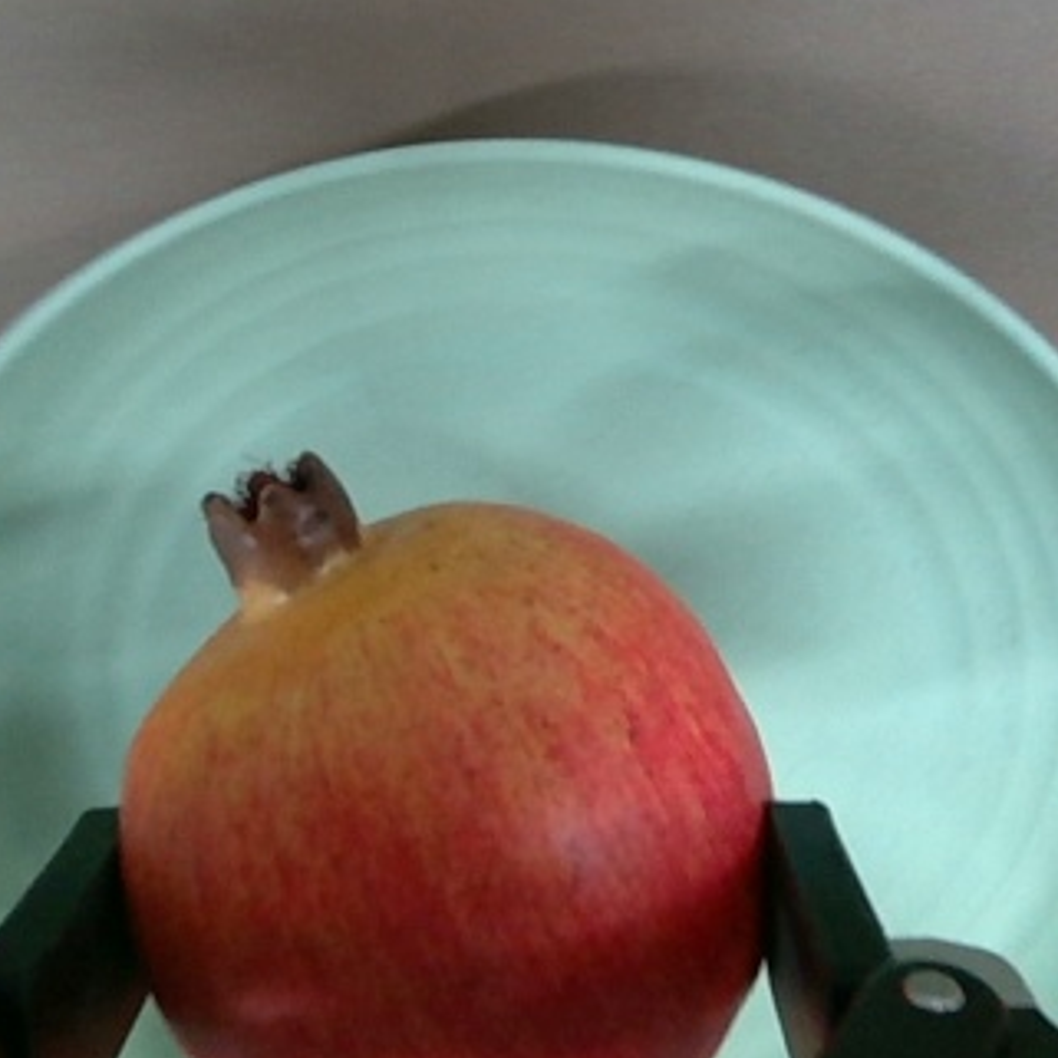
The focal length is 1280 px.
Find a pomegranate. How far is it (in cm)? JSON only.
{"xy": [449, 789], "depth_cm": 12.4}
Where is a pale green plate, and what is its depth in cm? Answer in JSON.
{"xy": [660, 351], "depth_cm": 20.4}
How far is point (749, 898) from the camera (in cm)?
13.8
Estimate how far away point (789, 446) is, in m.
0.210
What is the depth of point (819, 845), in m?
0.141
